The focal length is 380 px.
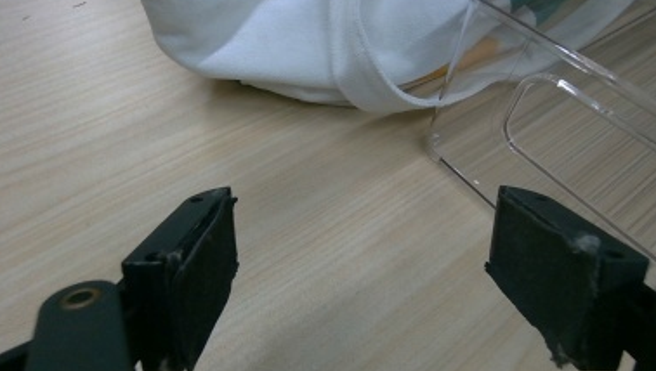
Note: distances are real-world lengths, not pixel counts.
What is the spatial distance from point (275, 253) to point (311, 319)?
0.100 feet

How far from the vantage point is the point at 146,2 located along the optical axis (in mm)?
167

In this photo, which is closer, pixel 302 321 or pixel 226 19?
pixel 302 321

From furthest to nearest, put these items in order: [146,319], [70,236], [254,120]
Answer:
1. [254,120]
2. [70,236]
3. [146,319]

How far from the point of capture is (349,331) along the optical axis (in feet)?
0.446

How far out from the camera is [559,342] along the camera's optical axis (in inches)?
2.85

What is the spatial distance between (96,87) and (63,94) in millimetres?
17

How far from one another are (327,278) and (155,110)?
13.3 cm

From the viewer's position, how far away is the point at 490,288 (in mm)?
147

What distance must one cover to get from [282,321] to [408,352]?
0.046 m

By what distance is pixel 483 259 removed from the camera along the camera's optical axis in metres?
0.154

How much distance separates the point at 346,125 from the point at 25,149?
0.158m

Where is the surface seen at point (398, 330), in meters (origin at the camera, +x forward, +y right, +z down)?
(0.137, 0.026, 0.053)

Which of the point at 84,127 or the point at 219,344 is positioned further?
the point at 84,127

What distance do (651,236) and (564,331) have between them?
0.422ft

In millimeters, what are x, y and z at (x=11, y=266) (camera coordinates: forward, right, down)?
(148, -123, 31)

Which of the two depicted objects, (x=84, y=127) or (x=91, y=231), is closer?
(x=91, y=231)

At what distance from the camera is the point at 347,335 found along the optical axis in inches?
5.32

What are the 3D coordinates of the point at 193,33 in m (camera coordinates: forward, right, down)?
(0.175, -0.063, -0.071)

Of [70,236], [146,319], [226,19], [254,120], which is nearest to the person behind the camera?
[146,319]

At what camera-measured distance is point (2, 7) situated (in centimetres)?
26.0

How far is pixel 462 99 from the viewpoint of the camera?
0.172 metres

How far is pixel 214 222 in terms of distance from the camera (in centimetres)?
8.2
